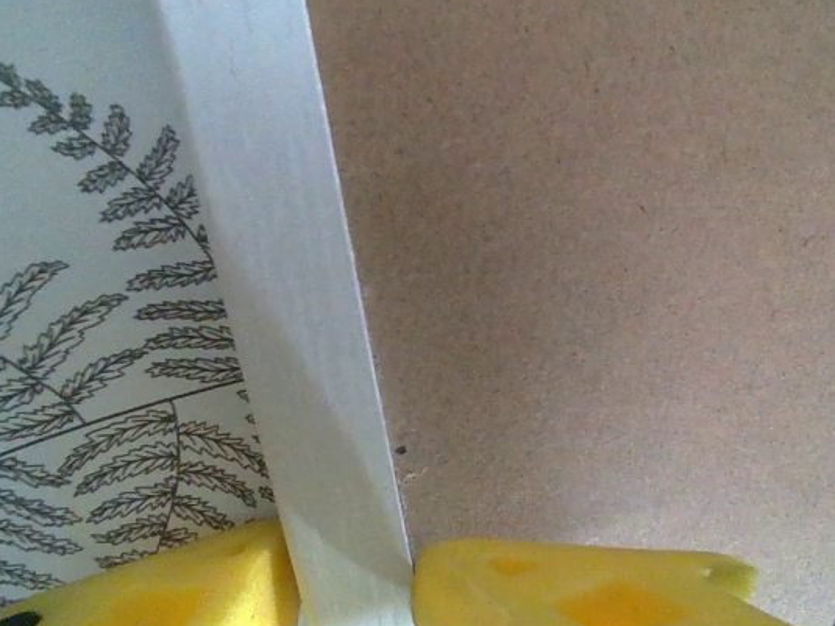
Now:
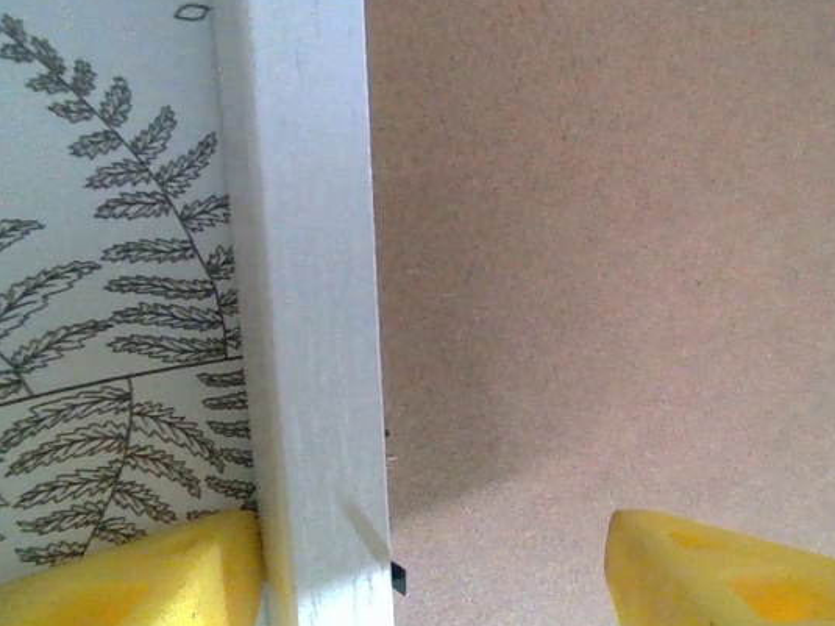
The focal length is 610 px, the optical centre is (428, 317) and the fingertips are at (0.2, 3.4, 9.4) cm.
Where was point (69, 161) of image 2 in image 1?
[81, 198]
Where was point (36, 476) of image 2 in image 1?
[101, 495]
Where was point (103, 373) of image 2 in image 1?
[146, 398]
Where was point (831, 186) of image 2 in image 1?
out of view
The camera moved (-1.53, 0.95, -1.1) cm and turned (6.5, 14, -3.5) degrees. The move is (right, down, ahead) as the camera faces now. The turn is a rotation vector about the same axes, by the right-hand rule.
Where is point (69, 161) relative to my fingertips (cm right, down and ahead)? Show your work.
In image 1: (81, 198)
Lens distortion: small
Corrected for the turn = (81, 198) rotated by (-6.5, -14, 3.5) degrees = (-135, 223)
Parallax in x = -135 − 69 = -204 px
Pixels from centre = -135 − 428 = -563 px
Depth = (focal length × move right − pixels from centre × move ahead) / parallax = (610 × (-1.53) − (-563) × (-1.1)) / (-204) = (-933.3 − 619.3) / (-204) = -1552.6 / (-204) = 7.6 cm
Right of the camera = (x − centre x) × depth / focal length = (69 − 428) × 7.6 / 610 = -4.5 cm
Down from the camera = (y − centre y) × depth / focal length = (161 − 317) × 7.6 / 610 = -1.9 cm
From the fingertips = (right, down, depth) − fingertips = (-4.5, -1.9, 7.6) − (0.2, 3.4, 9.4) = (-4.7, -5.3, -1.8) cm
Is that point where the fingertips would close? no
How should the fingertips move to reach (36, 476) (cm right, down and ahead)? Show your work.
In image 1: (101, 495)
Lens distortion: small
Corrected for the turn = (101, 495) rotated by (-6.5, -14, 3.5) degrees = (-164, 587)
Parallax in x = -164 − 36 = -200 px
Pixels from centre = -164 − 428 = -592 px
Depth = (focal length × move right − pixels from centre × move ahead) / parallax = (610 × (-1.53) − (-592) × (-1.1)) / (-200) = (-933.3 − 651.2) / (-200) = -1584.5 / (-200) = 7.9 cm
Right of the camera = (x − centre x) × depth / focal length = (36 − 428) × 7.9 / 610 = -5.1 cm
Down from the camera = (y − centre y) × depth / focal length = (476 − 317) × 7.9 / 610 = 2.1 cm
From the fingertips = (right, down, depth) − fingertips = (-5.1, 2.1, 7.9) − (0.2, 3.4, 9.4) = (-5.3, -1.3, -1.5) cm
Is that point where the fingertips would close? no
